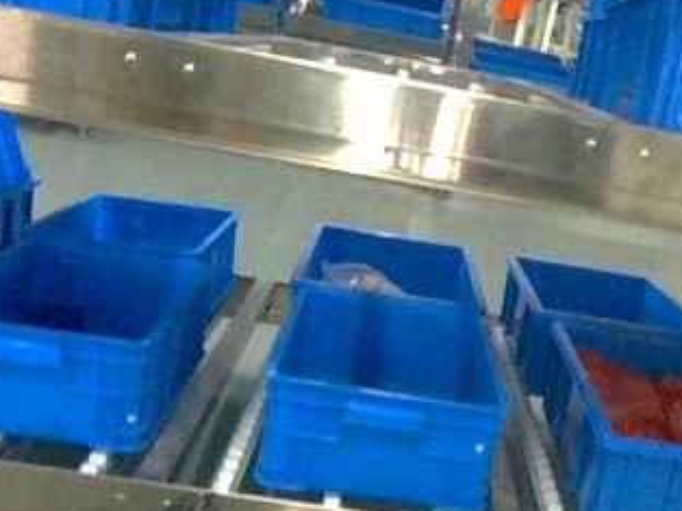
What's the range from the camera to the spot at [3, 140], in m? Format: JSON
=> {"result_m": 1.88}
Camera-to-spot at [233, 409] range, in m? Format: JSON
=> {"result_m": 1.47}
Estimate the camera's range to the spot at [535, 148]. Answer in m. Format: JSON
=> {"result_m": 0.90}
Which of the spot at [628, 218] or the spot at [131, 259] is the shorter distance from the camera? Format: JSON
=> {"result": "spot at [628, 218]"}
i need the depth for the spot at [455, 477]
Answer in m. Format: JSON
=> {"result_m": 1.18}
